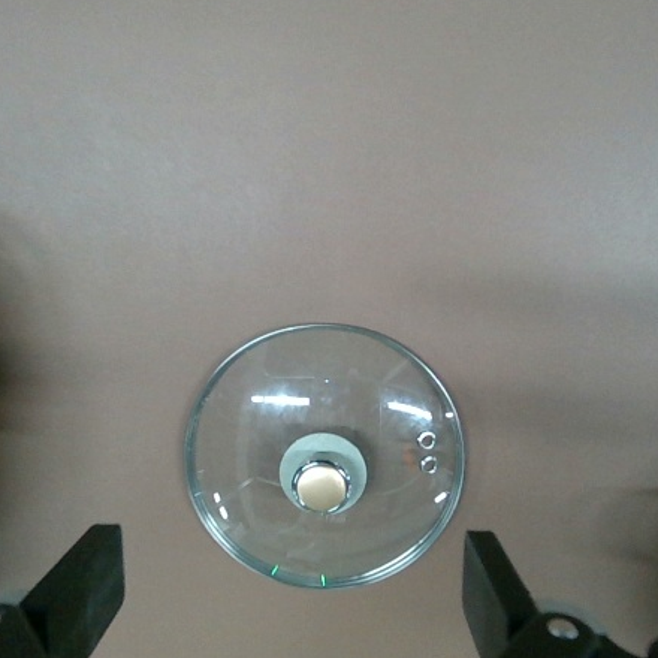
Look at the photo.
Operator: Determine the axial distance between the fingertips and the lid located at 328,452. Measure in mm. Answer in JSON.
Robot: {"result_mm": 294}
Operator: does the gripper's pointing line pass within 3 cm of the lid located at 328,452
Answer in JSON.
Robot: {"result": false}
